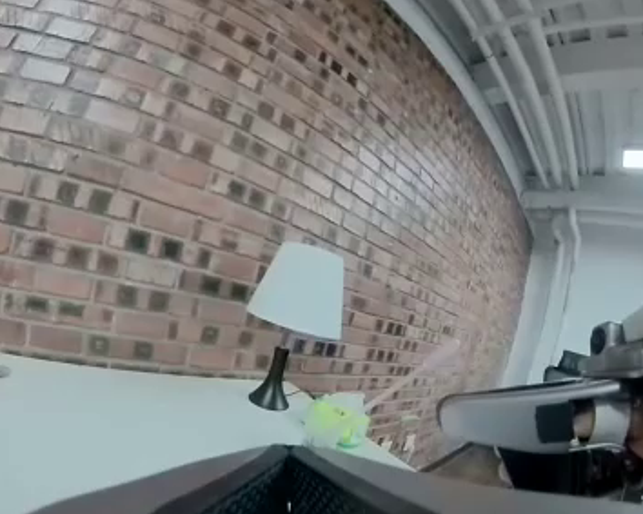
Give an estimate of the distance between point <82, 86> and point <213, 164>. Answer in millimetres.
Around 337 mm, point to point.
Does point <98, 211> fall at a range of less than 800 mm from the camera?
yep
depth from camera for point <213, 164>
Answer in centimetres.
Depth: 60.6 cm.
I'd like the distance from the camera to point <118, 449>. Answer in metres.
It's about 0.237 m away.
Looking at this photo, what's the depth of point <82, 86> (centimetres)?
Around 41.1 cm.
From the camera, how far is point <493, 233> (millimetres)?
About 1827 mm.
